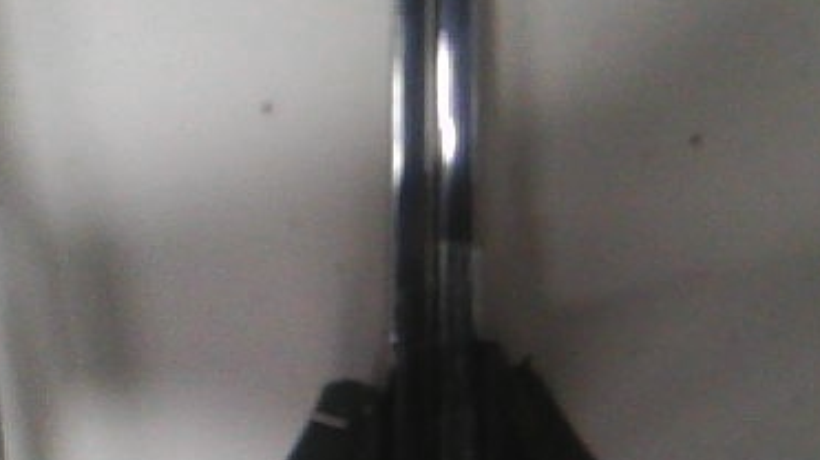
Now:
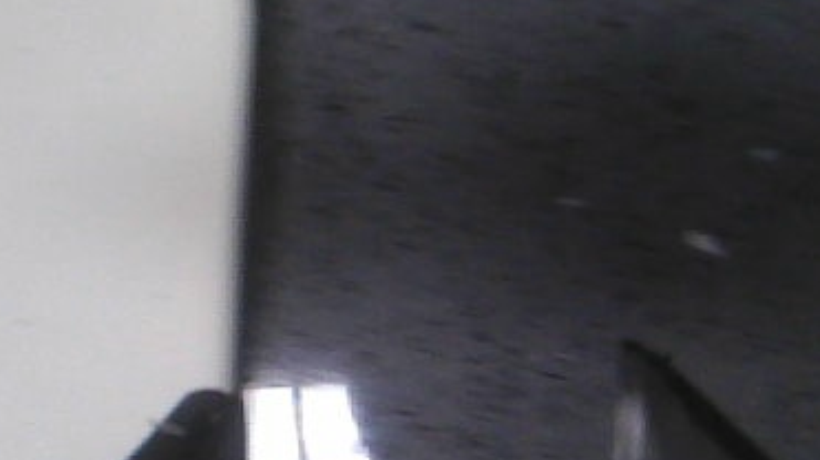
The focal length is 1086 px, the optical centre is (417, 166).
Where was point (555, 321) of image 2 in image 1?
out of view
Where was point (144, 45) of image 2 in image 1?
out of view
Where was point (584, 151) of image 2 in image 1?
out of view
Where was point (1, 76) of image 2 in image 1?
out of view
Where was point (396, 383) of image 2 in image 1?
out of view
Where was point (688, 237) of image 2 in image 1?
out of view
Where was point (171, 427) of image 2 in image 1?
on the gripper
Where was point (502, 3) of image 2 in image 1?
out of view
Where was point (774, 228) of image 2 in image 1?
out of view
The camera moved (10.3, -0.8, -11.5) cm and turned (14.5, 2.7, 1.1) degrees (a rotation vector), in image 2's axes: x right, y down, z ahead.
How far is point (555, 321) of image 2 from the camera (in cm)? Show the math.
Same point in image 1: out of view, so can't triangulate
Estimated depth ≈ 23.1 cm
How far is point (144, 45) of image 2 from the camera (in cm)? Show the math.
Same point in image 1: out of view, so can't triangulate
Estimated depth ≈ 22.4 cm
